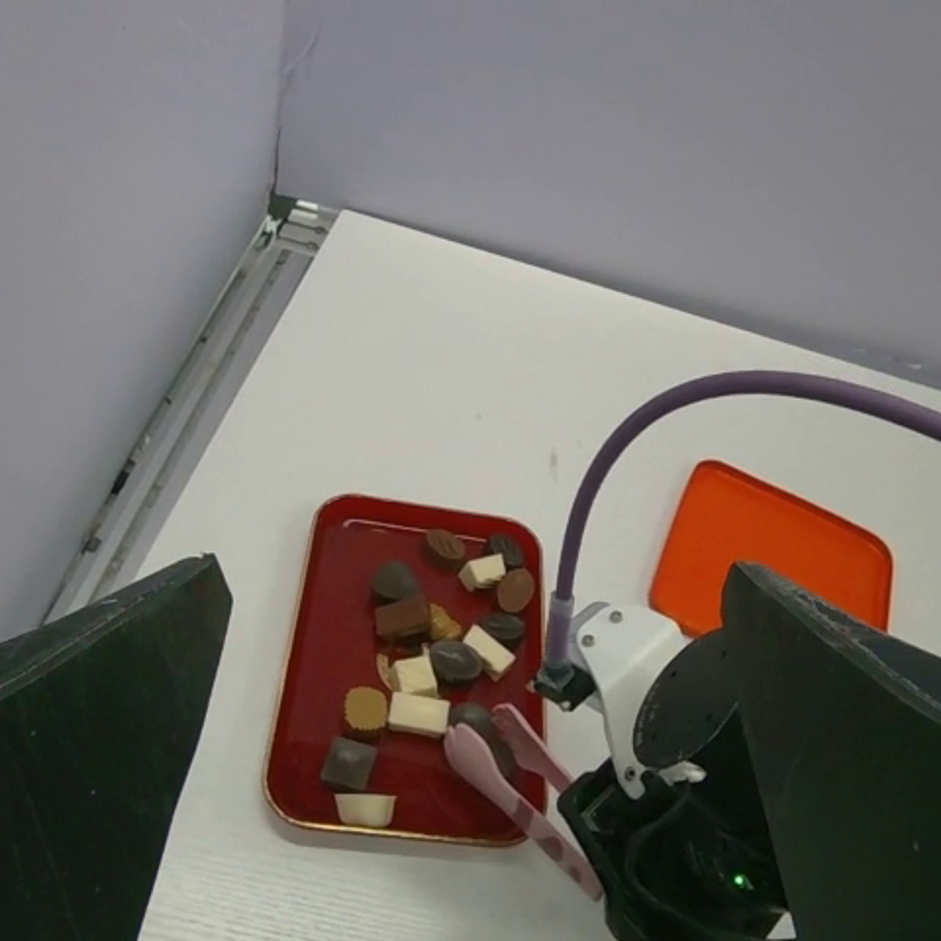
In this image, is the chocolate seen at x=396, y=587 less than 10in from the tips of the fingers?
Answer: Nope.
